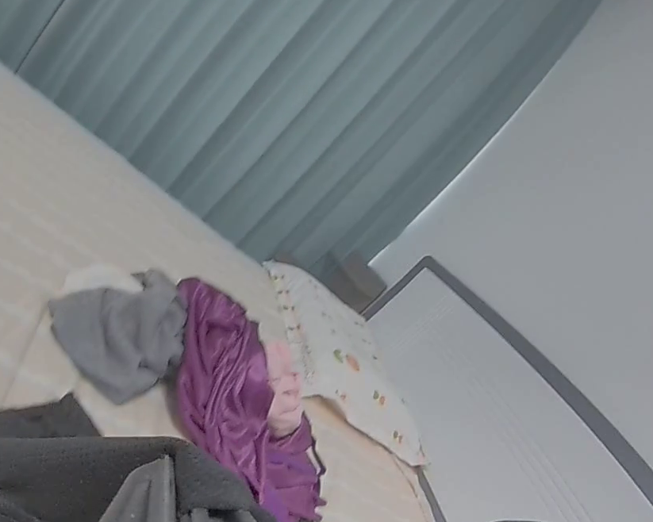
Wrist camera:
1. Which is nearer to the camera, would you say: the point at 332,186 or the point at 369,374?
point at 369,374
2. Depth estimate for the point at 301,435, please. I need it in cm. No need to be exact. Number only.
63
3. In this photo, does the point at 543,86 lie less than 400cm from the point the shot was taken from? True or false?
true
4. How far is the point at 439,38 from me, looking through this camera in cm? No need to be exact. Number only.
165
